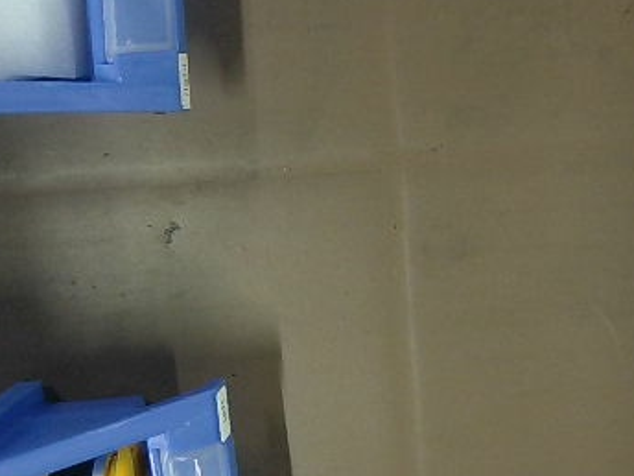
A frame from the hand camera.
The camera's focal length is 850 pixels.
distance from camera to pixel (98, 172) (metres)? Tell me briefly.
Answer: Around 0.452 m.
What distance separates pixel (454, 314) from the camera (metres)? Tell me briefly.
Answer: About 0.448 m.
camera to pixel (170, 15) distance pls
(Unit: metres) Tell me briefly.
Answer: It's 0.393 m away.
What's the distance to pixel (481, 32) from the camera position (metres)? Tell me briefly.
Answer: I'd estimate 0.426 m.
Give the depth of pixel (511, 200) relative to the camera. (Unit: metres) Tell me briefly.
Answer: Maybe 0.437 m.
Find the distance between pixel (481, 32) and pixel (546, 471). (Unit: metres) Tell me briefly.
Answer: Somewhere around 0.238 m.
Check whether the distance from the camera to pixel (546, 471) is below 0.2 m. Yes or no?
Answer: No.
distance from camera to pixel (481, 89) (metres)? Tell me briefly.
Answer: Around 0.430 m.
